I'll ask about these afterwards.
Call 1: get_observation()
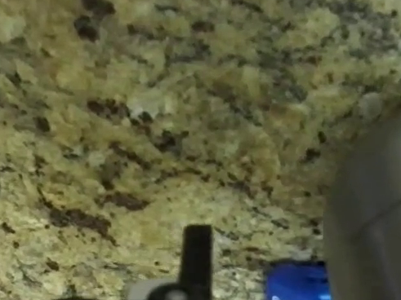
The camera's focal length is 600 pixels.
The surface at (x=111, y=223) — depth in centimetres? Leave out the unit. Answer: 26.7
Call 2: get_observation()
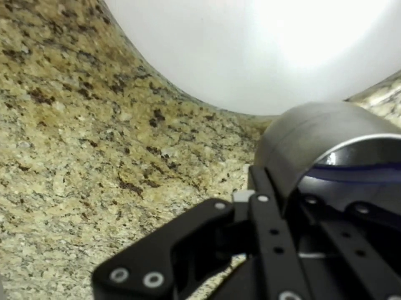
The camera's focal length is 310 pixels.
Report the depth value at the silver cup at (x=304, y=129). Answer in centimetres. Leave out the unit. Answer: 14.3
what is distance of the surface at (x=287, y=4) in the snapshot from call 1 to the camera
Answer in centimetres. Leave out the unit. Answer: 20.3
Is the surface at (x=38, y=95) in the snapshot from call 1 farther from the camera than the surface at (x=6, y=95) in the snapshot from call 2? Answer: Nope
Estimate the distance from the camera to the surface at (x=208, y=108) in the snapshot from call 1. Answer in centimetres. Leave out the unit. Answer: 22.8
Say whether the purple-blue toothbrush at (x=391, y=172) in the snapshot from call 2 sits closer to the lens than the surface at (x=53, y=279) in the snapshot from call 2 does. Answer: Yep
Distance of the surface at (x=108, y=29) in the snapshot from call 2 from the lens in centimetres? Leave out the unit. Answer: 26.7
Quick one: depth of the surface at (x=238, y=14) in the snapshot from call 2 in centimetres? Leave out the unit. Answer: 25.9
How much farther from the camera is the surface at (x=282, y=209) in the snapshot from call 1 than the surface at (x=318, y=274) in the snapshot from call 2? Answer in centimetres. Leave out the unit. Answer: 16.3
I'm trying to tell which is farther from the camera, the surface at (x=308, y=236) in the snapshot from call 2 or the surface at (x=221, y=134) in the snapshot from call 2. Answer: surface at (x=221, y=134) in the snapshot from call 2
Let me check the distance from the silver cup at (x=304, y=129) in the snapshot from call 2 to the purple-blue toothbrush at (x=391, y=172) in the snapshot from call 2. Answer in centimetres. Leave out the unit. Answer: 4.1
